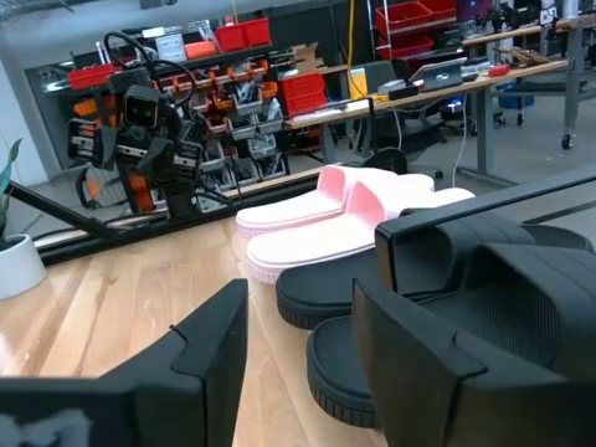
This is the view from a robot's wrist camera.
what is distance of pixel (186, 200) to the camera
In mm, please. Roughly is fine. The camera is 740 mm from pixel (186, 200).
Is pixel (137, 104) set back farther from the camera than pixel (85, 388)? yes
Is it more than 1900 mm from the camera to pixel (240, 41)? yes
